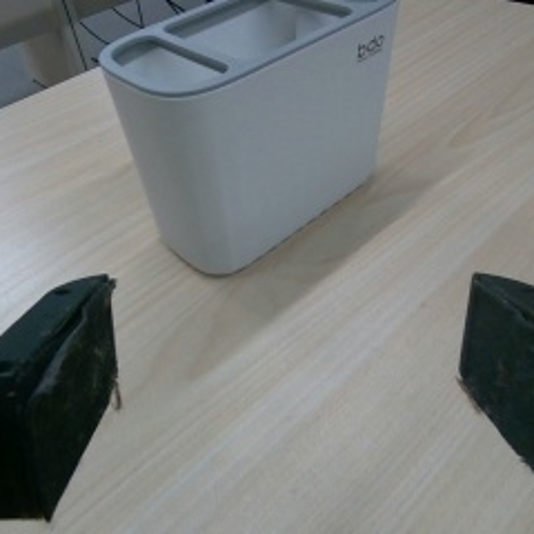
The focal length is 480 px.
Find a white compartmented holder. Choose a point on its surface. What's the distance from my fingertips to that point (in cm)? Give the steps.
Where the fingertips would meet: pixel (292, 299), depth ≈ 11.4 cm
White compartmented holder: pixel (245, 83), depth ≈ 19.7 cm
Ahead = object depth − fingertip depth = 19.7 − 11.4 = 8.3 cm
Right of the fingertips ≈ -1.2 cm
Down from the fingertips ≈ -8.3 cm
Total distance = √(ahead² + right² + down²) = √(8.3² + (-1.2)² + (-8.3)²) = 11.8 cm
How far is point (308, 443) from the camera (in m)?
0.201
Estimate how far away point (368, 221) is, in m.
0.293
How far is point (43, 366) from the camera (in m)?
0.072
